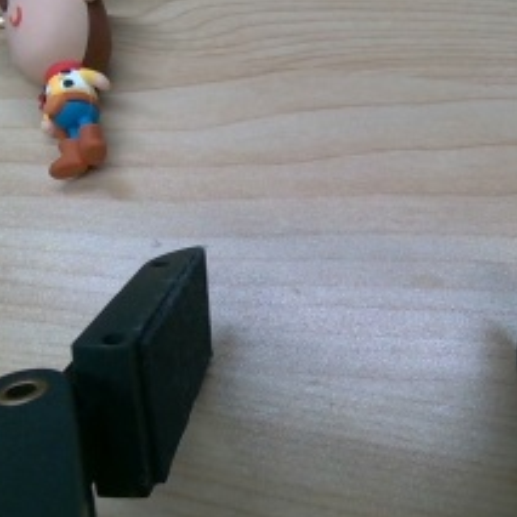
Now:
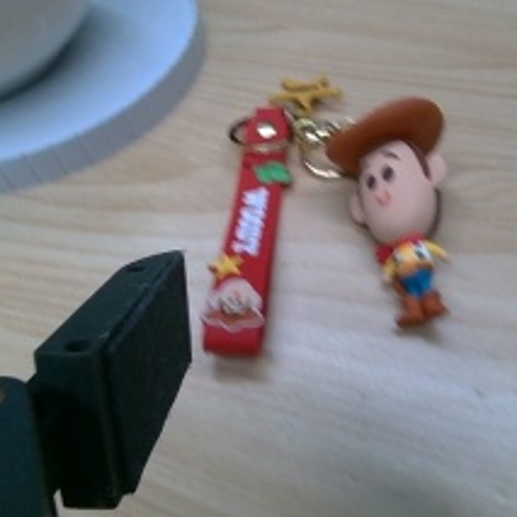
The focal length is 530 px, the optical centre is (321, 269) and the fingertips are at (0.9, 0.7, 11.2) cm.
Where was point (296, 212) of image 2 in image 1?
out of view
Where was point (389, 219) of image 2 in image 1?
[25, 43]
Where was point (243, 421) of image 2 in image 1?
out of view
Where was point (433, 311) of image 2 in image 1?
[93, 152]
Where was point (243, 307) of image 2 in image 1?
out of view
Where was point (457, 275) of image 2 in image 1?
[145, 114]
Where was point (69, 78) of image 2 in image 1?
out of view
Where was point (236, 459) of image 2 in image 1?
out of view
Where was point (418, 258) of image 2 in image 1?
[66, 87]
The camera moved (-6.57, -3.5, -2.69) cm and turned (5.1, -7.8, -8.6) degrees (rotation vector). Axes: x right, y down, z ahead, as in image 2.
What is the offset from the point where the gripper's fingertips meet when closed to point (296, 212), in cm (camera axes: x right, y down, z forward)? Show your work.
Match in image 1: out of view, so can't triangulate
Depth ~ 19.1 cm
Right of the camera = (x - centre x) * depth / focal length = (296 - 321) * 19.1 / 530 = -0.9 cm
Down from the camera = (y - centre y) * depth / focal length = (212 - 269) * 19.1 / 530 = -2.1 cm
From the fingertips = (right, down, depth) - fingertips = (-0.9, -2.1, 19.1) - (0.9, 0.7, 11.2) = (-1.8, -2.8, 7.9) cm
Between the fingers? no
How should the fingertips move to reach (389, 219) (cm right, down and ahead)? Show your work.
Match in image 1: (25, 43)
Lens distortion: small
With the camera's turn undone = (25, 43) rotated by (-5.1, 7.8, 8.6) degrees = (151, 76)
Shift in x = 151 - 389 = -238 px
Pixels from centre = 151 - 321 = -170 px
Depth = (focal length * move right - pixels from centre * move ahead) / shift = (530 * (-6.57) - (-170) * (-2.69)) / (-238) = (-3482.1 - 457.3) / (-238) = -3939.4 / (-238) = 16.6 cm
Right of the camera = (x - centre x) * depth / focal length = (389 - 321) * 16.6 / 530 = 2.1 cm
Down from the camera = (y - centre y) * depth / focal length = (219 - 269) * 16.6 / 530 = -1.6 cm
From the fingertips = (right, down, depth) - fingertips = (2.1, -1.6, 16.6) - (0.9, 0.7, 11.2) = (1.2, -2.3, 5.4) cm
Between the fingers? no
